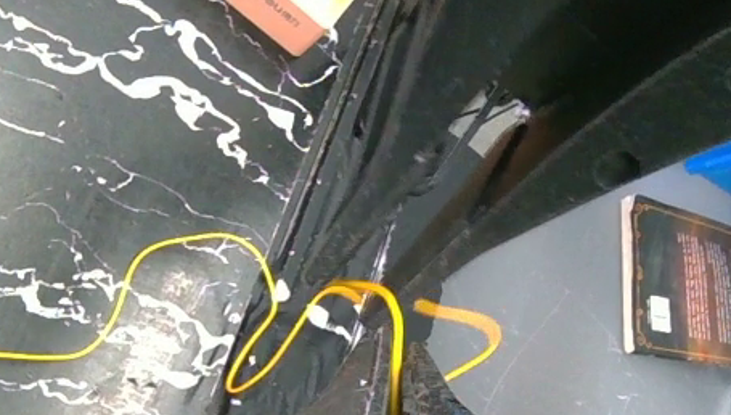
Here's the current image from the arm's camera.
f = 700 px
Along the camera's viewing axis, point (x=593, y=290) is 591 mm out.
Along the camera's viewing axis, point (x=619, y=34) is 141 mm out.
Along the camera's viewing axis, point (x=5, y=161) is 367 mm out.
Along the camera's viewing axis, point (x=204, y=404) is 387 mm out.
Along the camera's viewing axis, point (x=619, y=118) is 133 mm out.
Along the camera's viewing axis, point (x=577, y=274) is 586 mm out.
